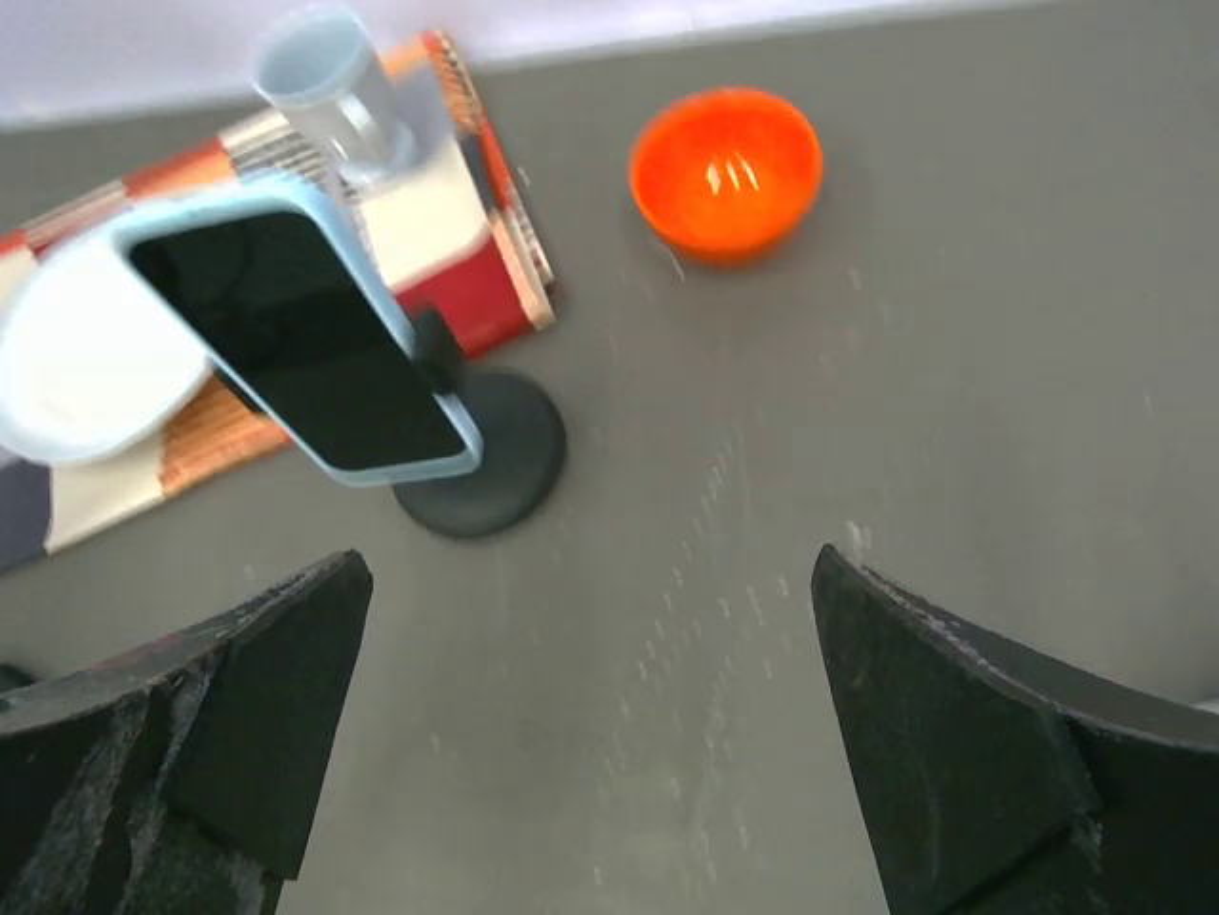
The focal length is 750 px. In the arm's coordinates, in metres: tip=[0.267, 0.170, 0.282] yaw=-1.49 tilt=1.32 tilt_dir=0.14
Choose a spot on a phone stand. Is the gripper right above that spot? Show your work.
Phone stand: pixel (480, 504)
Going straight down, the gripper lands at: (708, 717)
Error right in the image ≈ -0.125 m
Error up in the image ≈ 0.120 m
Image right, in the arm's axes = (cos(yaw), sin(yaw)) = (cos(-1.49), sin(-1.49)) = (0.081, -0.997)
Image up, in the arm's axes = (-sin(yaw), cos(yaw)) = (0.997, 0.081)
Move = error right · image right + error up · image up = -0.125 · (0.081, -0.997) + 0.120 · (0.997, 0.081) = (0.110, 0.134) m
Target = tip + move = (0.267, 0.170) + (0.110, 0.134) = (0.377, 0.304) m
Distance to move = √(0.110² + 0.134²) = 0.173 m
Lined up (within 0.02 m)? 0.173 ≥ 0.02, so no
